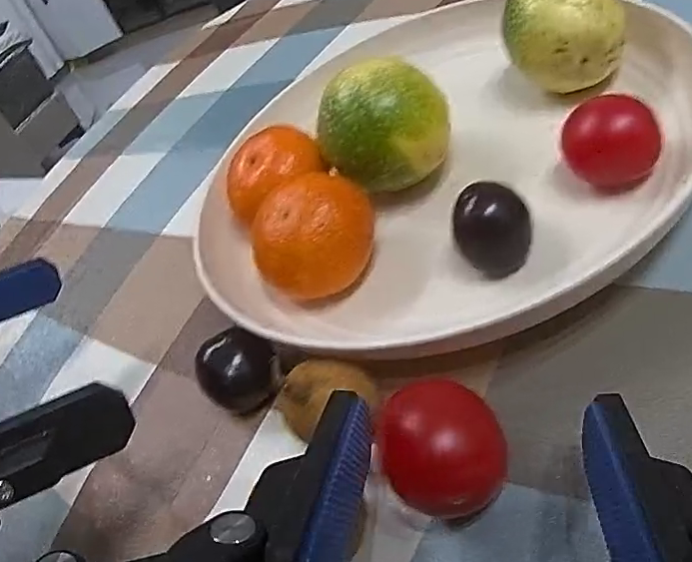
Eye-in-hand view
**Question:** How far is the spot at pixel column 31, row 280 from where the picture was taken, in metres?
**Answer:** 0.221 m

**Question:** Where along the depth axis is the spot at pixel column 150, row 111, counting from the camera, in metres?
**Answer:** 0.453 m

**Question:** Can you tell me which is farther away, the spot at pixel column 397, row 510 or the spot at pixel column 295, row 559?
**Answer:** the spot at pixel column 397, row 510

